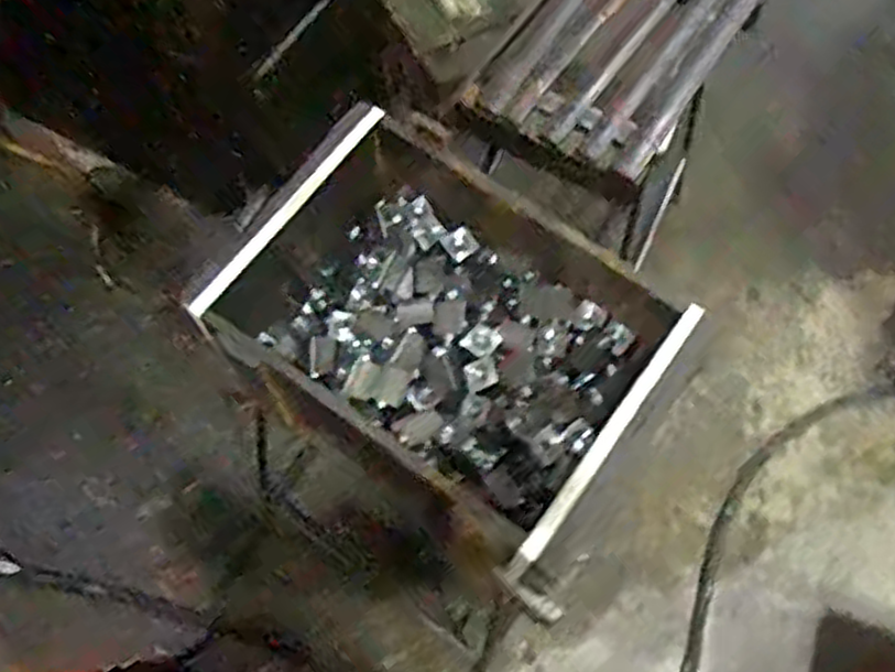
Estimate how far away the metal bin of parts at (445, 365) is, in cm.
68.3
